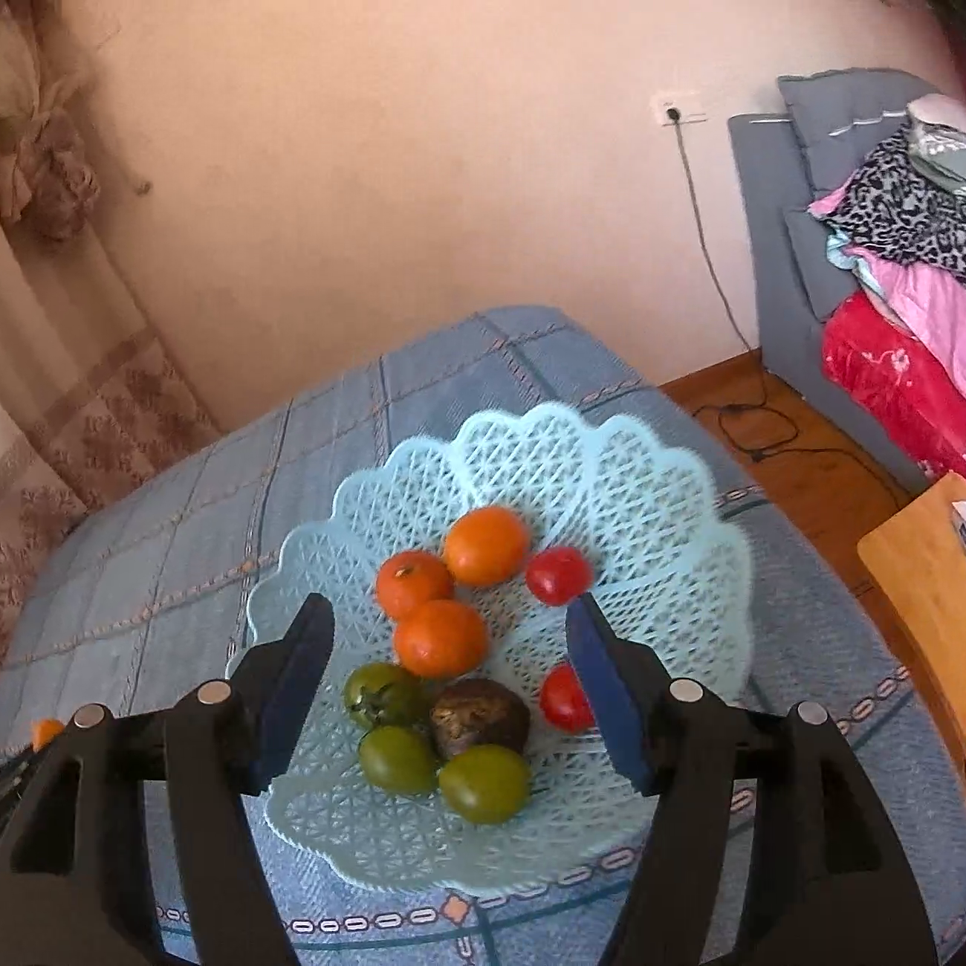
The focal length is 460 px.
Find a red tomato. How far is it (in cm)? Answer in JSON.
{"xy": [556, 575], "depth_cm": 18.4}
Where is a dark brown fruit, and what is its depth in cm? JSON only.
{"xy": [473, 712], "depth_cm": 15.1}
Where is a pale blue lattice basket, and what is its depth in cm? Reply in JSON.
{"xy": [605, 491], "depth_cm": 19.9}
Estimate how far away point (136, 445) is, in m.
0.80
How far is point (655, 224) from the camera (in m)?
1.00
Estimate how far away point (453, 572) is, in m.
0.21
